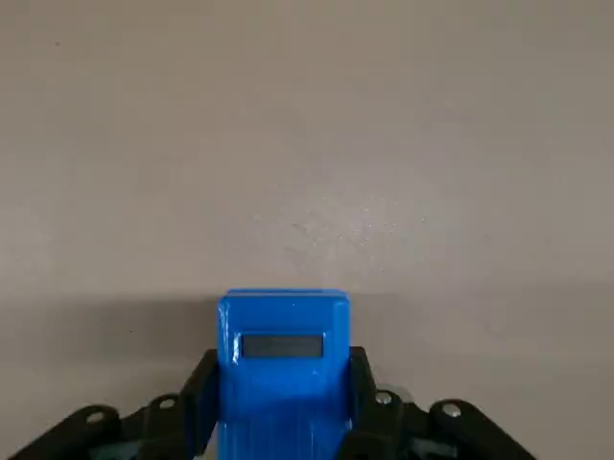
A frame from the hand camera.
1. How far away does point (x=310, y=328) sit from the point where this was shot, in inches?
That's 5.4 inches.
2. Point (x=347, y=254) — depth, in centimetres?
About 19.8 centimetres from the camera.
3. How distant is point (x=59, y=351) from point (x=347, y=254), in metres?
My estimate is 0.155 metres.
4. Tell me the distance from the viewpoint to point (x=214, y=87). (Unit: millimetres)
Maybe 206 millimetres.
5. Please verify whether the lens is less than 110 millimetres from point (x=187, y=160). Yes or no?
no
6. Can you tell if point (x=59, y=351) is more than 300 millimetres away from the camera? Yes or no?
no
